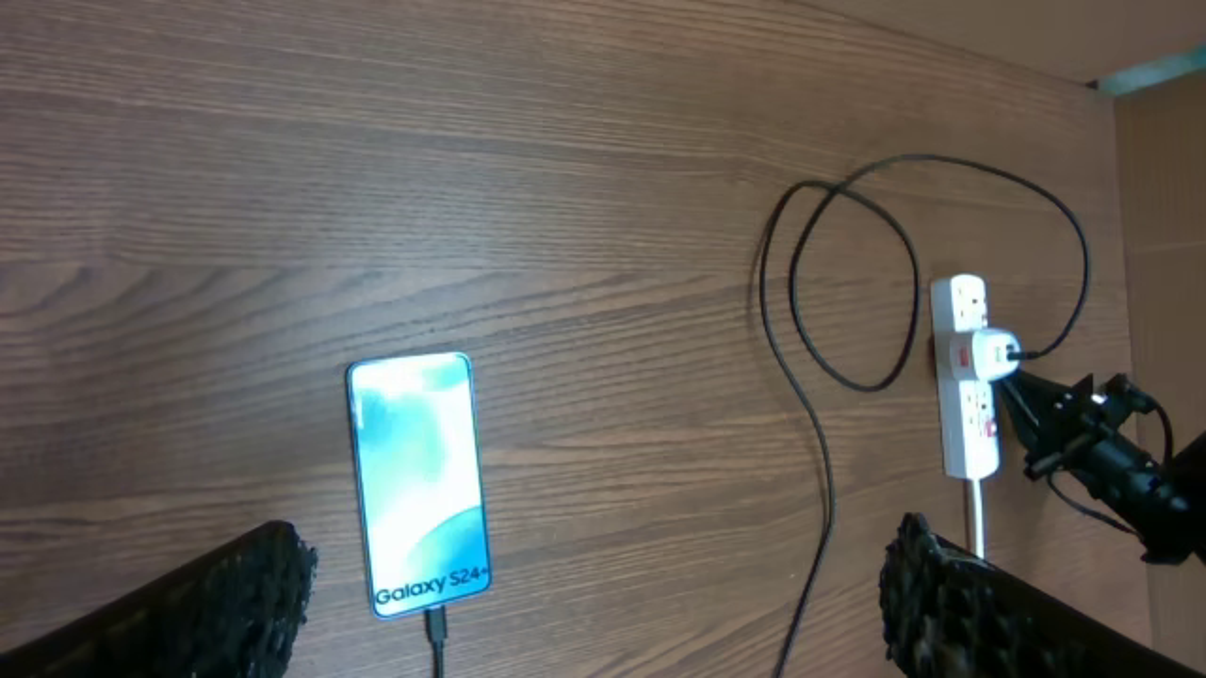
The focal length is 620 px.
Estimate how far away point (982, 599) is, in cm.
7.5
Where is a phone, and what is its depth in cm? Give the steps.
Location: (407, 392)
Edges: (407, 356), (432, 606)
Span in the image = √((432 - 407)² + (606 - 356)²) = 251 px
Physical span ≈ 15.8 cm
Distance from the camera = focal length × physical span / span in the image = 620 × 15.8 / 251 = 39.0 cm
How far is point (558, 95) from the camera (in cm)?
44.9
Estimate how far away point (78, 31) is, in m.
0.32
